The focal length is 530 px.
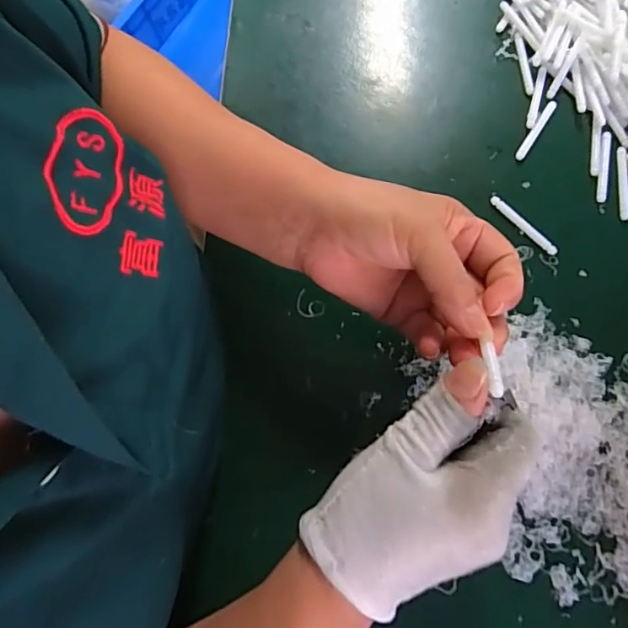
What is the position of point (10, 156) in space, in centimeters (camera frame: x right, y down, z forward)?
(-10.1, -5.4, 17.8)

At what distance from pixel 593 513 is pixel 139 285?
29.5 cm

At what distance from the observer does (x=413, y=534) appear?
23.3cm

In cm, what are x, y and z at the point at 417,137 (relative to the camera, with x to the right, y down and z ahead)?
(8.0, -13.6, 38.7)

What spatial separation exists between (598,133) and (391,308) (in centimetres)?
23.0

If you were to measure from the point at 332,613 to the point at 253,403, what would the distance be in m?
0.139

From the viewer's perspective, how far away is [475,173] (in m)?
0.383

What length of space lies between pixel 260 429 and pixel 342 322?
8.7cm

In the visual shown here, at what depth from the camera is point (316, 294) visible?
371 mm

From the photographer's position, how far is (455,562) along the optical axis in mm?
241

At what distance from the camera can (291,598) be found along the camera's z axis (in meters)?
0.251

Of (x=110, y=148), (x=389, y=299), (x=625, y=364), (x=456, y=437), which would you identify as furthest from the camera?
(x=625, y=364)

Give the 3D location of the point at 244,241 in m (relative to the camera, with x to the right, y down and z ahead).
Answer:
(-0.040, -0.044, 0.312)

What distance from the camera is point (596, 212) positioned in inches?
14.66

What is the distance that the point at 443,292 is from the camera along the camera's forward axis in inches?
10.16

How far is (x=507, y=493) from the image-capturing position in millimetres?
237

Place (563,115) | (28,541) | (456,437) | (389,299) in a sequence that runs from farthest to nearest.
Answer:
1. (563,115)
2. (389,299)
3. (456,437)
4. (28,541)

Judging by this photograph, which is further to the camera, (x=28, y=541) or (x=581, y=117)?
(x=581, y=117)

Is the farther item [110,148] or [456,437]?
[456,437]

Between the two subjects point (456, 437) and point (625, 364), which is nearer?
point (456, 437)

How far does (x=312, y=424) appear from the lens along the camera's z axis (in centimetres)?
35.6

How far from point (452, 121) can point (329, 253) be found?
19.0cm

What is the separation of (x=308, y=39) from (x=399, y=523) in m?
0.362
